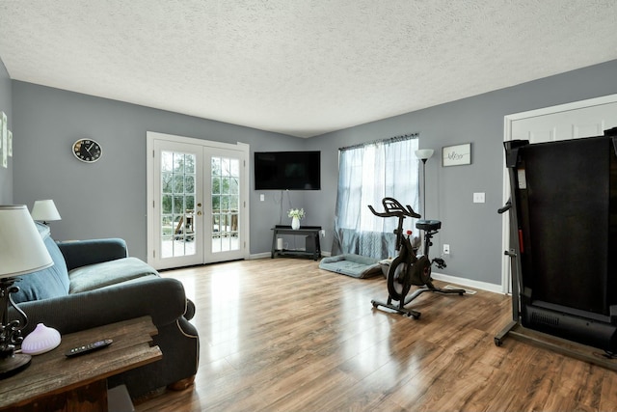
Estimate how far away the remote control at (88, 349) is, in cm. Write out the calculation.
Edges: (65, 355), (113, 341)
Physical size across the line of sight ≈ 18.8 cm
Apparent size = √((113 - 65)² + (355 - 341)²) = 50 px
Focal length ≈ 290 px
Depth = focal length · physical size / apparent size = 290 · 18.8 / 50 = 109.0 cm
